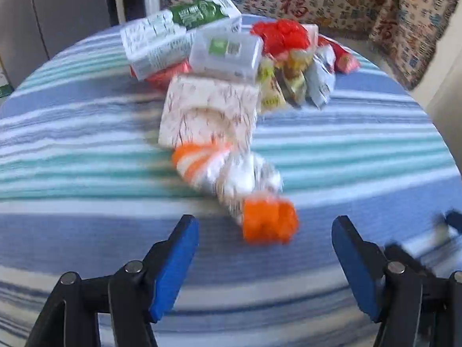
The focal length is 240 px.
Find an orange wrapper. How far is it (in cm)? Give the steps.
Pixel: (268, 221)
Endpoints: (242, 219), (298, 219)
Span in pixels = 298 - 242 = 56 px
Physical span ≈ 3.9 cm
Distance = focal length · physical span / span in pixels = 240 · 3.9 / 56 = 16.7 cm
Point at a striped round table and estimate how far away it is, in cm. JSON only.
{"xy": [70, 156], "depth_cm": 19.3}
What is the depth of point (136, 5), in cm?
69.2
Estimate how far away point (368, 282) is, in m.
0.07
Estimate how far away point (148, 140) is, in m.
0.22
